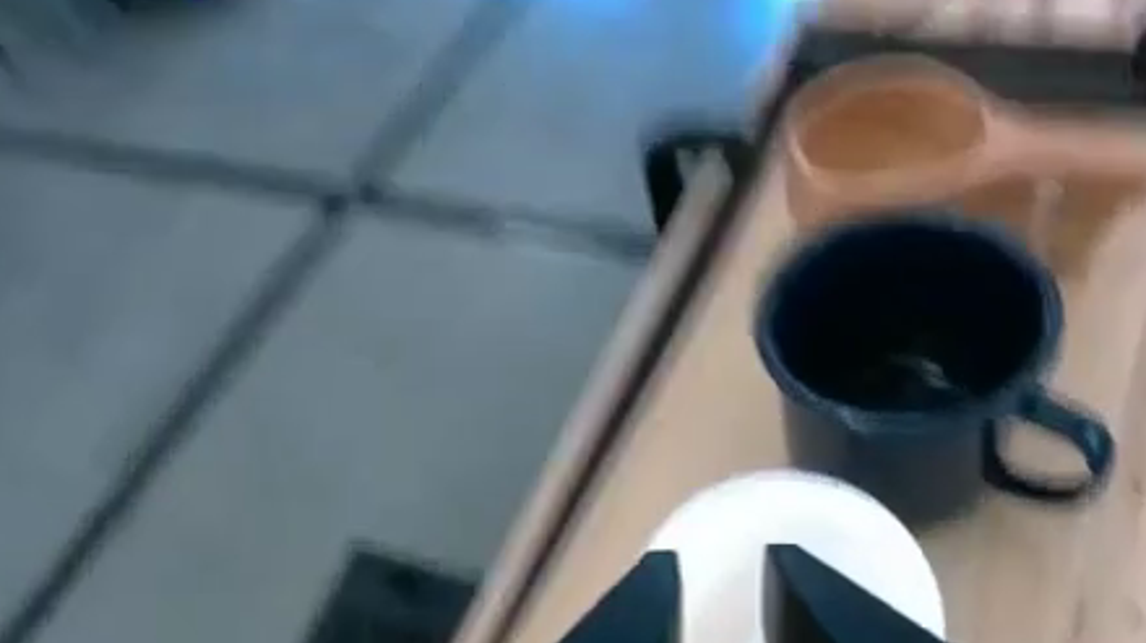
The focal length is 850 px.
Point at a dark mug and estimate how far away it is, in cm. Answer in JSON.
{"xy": [910, 308], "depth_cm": 33.3}
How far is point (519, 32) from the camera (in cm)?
227.0
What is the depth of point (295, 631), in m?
1.42
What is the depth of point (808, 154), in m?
0.41
